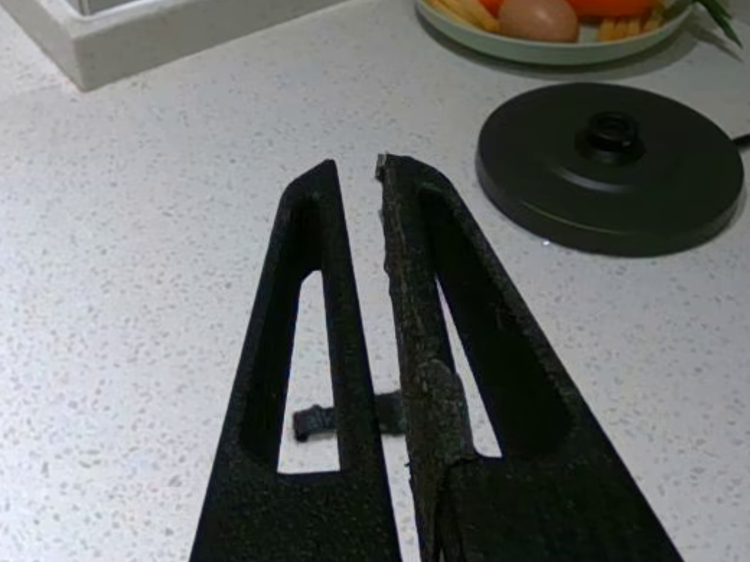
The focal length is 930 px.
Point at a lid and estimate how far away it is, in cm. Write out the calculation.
Pixel: (609, 164)
Edges: (477, 151), (741, 186)
Apparent span = √((741 - 477)² + (186 - 151)²) = 266 px
Physical span ≈ 13.7 cm
Distance = focal length · physical span / apparent span = 930 · 13.7 / 266 = 47.9 cm
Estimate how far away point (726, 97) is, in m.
0.568
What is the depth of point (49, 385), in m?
0.414
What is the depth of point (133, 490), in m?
0.371
